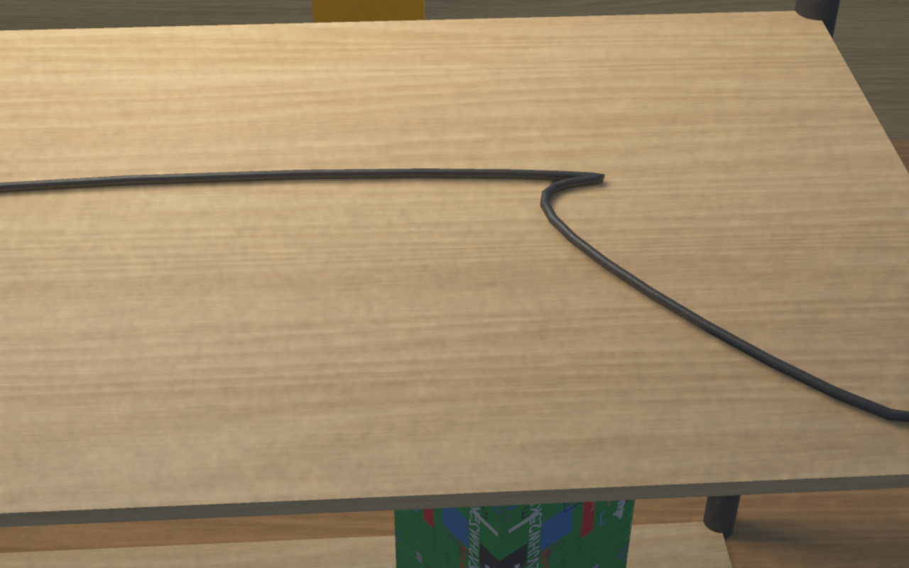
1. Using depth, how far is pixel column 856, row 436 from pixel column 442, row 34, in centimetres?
23.7 cm
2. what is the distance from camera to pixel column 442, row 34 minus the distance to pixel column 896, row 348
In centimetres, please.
13.7 cm
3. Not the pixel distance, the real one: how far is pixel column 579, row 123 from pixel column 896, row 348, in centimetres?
14.0 cm
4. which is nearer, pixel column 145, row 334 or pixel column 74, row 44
pixel column 145, row 334
